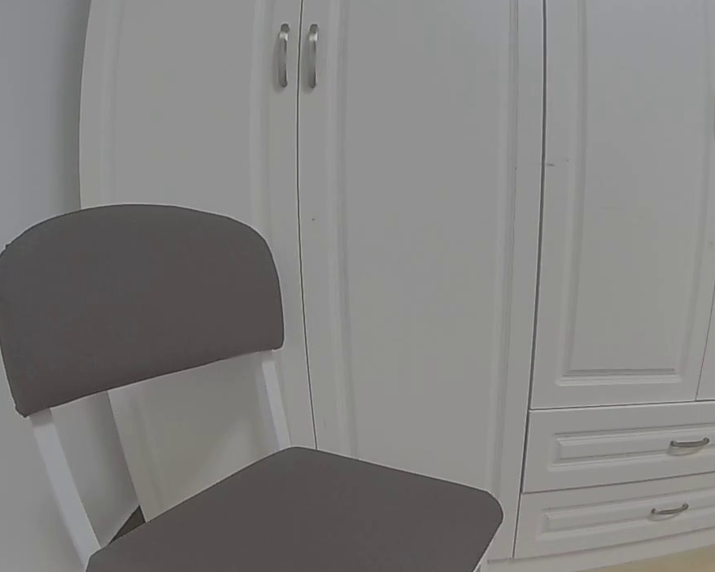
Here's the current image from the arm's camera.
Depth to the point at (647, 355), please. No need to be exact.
70 cm
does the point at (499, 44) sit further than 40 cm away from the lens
yes
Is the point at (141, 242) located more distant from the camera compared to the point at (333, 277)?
no
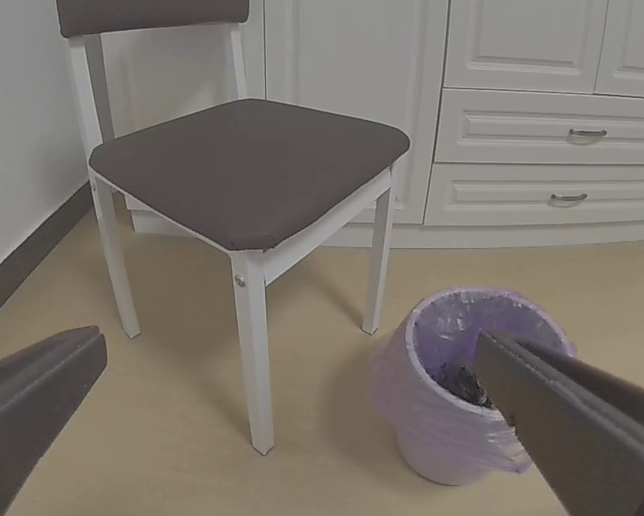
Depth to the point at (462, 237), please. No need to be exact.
111 cm
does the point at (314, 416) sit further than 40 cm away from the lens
yes
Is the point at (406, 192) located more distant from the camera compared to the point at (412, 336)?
yes
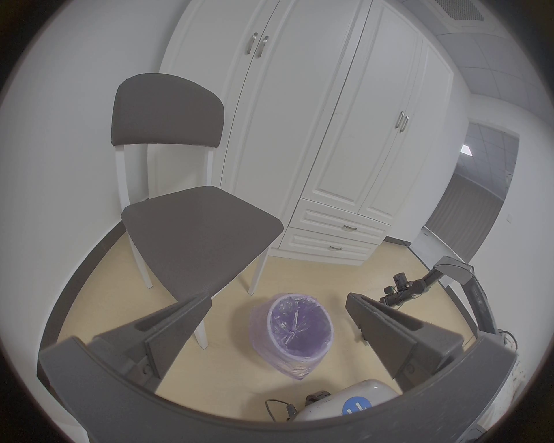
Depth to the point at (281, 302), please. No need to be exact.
47 cm
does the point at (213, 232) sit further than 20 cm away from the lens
yes
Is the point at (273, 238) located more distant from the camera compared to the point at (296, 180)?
no
